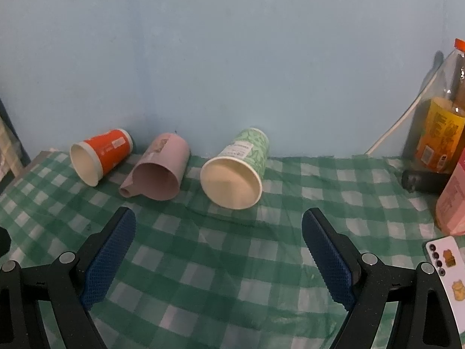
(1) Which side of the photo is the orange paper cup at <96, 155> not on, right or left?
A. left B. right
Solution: B
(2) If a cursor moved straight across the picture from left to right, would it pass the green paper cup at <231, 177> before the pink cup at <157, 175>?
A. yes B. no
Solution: B
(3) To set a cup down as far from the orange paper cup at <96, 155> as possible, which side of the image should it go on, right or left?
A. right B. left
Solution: A
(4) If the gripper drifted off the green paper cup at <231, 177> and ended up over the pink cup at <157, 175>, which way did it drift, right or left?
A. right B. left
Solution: B
